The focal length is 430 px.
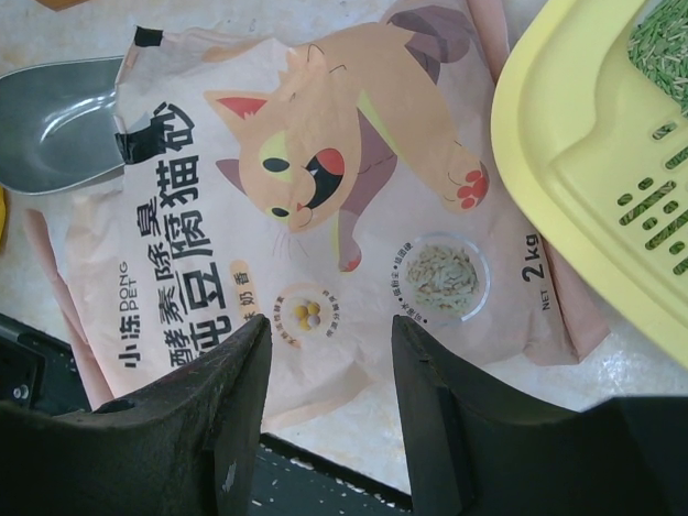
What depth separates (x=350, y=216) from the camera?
23.3 cm

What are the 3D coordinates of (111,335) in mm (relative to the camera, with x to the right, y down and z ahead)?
(-143, 47, 262)

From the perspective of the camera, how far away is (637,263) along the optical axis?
0.554ft

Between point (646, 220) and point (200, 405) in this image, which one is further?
point (646, 220)

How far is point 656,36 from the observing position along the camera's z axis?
0.789ft

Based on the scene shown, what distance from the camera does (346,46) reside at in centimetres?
22.3

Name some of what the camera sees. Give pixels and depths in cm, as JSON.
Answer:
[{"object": "litter box", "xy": [576, 184], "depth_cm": 17.4}, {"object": "pink pouch", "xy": [323, 217], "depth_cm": 23.2}]

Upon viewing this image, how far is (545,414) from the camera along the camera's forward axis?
0.221 ft

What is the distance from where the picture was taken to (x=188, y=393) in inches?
3.15

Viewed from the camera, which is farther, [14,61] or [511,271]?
[14,61]

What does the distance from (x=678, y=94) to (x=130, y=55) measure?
320mm

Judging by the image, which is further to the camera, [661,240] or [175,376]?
[661,240]

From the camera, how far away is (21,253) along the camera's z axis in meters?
0.443

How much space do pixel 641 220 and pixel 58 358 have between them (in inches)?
18.84

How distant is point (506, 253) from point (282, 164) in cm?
12.5

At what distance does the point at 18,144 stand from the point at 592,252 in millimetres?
333

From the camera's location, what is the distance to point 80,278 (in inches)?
10.74

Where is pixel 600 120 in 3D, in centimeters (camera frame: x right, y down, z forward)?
(10.2, -5.5, 17.1)
